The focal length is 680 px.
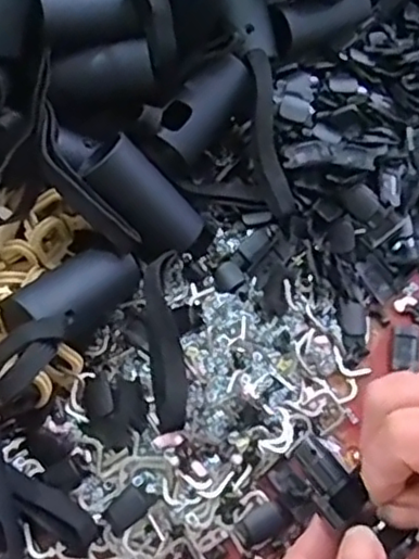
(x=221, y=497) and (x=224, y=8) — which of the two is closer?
(x=221, y=497)

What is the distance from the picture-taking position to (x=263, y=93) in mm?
338

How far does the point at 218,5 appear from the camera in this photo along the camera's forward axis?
34.7 cm

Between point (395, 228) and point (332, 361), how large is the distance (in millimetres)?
79

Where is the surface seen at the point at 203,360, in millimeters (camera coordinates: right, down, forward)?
(-3, 38, 326)

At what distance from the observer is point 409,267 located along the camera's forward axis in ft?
1.165

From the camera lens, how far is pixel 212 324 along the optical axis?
13.04 inches

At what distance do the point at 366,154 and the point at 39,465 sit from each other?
0.221 meters

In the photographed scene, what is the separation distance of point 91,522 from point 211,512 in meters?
0.053

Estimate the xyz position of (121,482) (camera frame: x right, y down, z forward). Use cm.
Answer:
(-4.0, 9.2, 31.6)

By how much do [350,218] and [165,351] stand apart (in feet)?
0.398

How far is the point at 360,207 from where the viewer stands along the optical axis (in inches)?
13.86

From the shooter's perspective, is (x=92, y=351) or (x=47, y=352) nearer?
(x=47, y=352)

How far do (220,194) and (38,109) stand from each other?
0.101m

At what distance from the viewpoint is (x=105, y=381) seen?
0.327 meters

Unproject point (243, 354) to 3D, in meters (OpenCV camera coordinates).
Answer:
(0.016, 0.036, 0.331)

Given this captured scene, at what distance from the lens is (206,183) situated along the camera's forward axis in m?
0.353

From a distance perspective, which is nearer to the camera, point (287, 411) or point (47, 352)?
point (47, 352)

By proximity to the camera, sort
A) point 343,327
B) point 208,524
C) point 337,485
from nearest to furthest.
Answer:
point 337,485, point 208,524, point 343,327

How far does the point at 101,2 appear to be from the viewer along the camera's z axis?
0.327 m

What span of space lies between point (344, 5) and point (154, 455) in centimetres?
26.2

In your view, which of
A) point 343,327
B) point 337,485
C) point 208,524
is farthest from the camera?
point 343,327

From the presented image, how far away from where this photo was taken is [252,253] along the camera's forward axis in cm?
34.3
